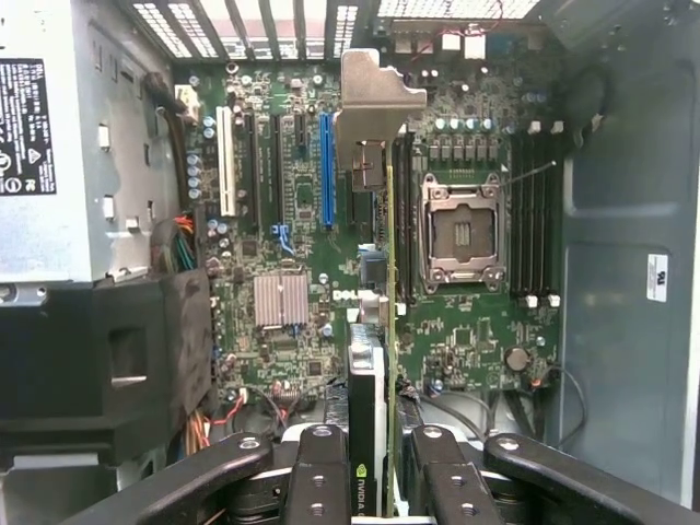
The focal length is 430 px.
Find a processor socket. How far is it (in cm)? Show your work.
Position in the image: (463, 218)
Edges: (462, 185), (462, 282)
Apparent size = 282 - 185 = 97 px
Real size ≈ 8.3 cm
Distance = focal length · real size / apparent size = 430 · 8.3 / 97 = 36.8 cm
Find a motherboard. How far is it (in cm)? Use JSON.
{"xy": [292, 241], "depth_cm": 36.3}
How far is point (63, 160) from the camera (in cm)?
20.9
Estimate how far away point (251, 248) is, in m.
0.359
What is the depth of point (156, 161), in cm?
31.0
